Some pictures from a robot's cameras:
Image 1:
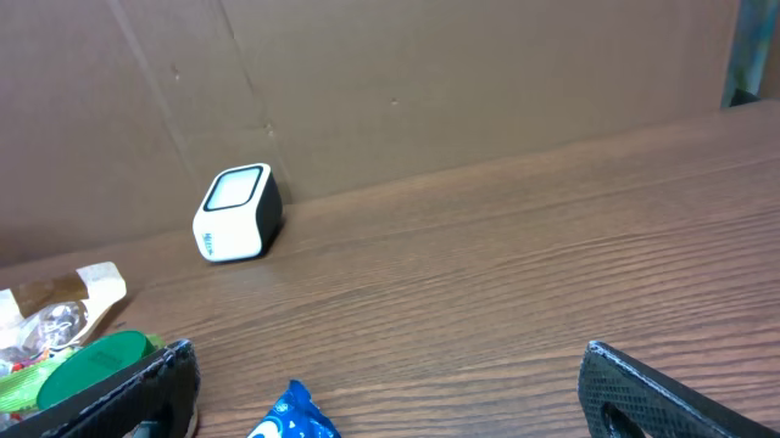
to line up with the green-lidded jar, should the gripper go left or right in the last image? left
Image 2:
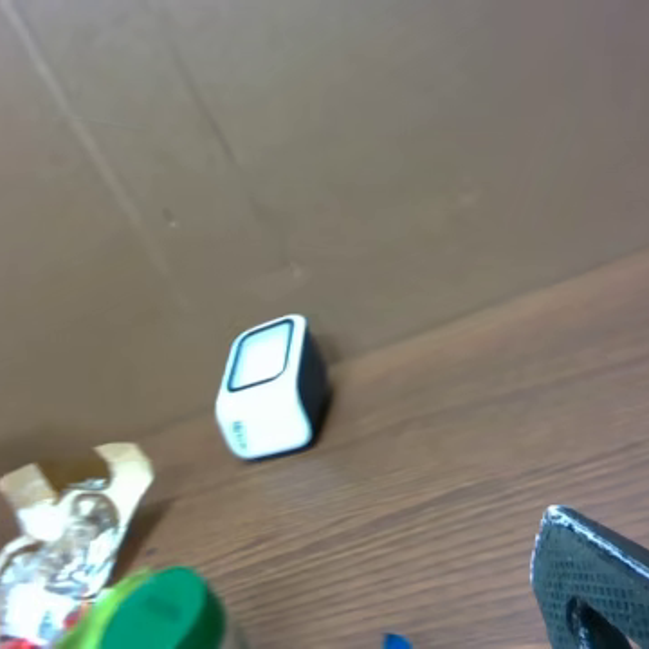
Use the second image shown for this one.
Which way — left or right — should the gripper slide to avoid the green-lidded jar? right
